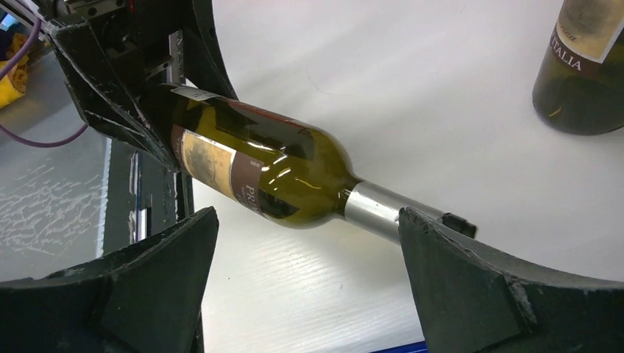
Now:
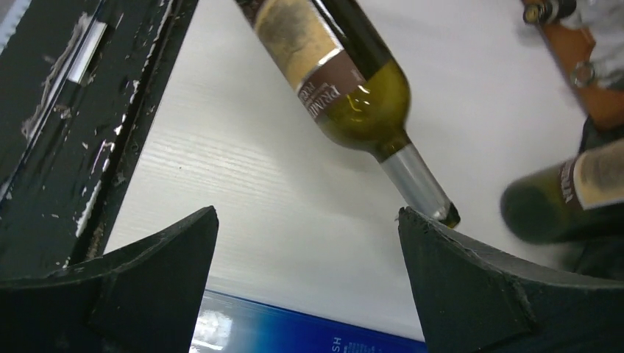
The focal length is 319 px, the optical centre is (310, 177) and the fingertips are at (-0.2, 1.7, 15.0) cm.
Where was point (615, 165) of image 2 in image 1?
[580, 3]
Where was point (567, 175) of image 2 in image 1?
[558, 46]
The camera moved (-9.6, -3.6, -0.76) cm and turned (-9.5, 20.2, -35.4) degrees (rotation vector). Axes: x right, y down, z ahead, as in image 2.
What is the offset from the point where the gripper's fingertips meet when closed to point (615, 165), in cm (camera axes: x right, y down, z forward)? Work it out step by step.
Same point in image 1: (580, 3)
Lens distortion: small
Corrected for the turn = (580, 3) rotated by (9.5, -20.2, 35.4) degrees = (491, 114)
Shift in x = 491 − 615 = -124 px
Pixels from centre = 491 − 310 = 181 px
Depth = (focal length × move right − pixels from centre × move ahead) / shift = (319 × (-9.6) − 181 × (-0.76)) / (-124) = (-3062.4 − (-137.56)) / (-124) = -2924.84 / (-124) = 23.6 cm
Right of the camera ≈ 22.8 cm
Down from the camera ≈ -0.9 cm
Offset = (right, down, depth) − fingertips = (22.8, -0.9, 23.6) − (-0.2, 1.7, 15.0) = (23.0, -2.6, 8.6) cm
Between the fingers? no
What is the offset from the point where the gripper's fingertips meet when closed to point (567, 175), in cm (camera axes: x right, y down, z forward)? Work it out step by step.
Same point in image 1: (558, 46)
Lens distortion: small
Corrected for the turn = (558, 46) rotated by (9.5, -20.2, 35.4) degrees = (459, 132)
Shift in x = 459 − 567 = -108 px
Pixels from centre = 459 − 310 = 149 px
Depth = (focal length × move right − pixels from centre × move ahead) / shift = (319 × (-9.6) − 149 × (-0.76)) / (-108) = (-3062.4 − (-113.24)) / (-108) = -2949.16 / (-108) = 27.3 cm
Right of the camera ≈ 22.3 cm
Down from the camera ≈ -0.2 cm
Offset = (right, down, depth) − fingertips = (22.3, -0.2, 27.3) − (-0.2, 1.7, 15.0) = (22.5, -1.9, 12.3) cm
Between the fingers? no
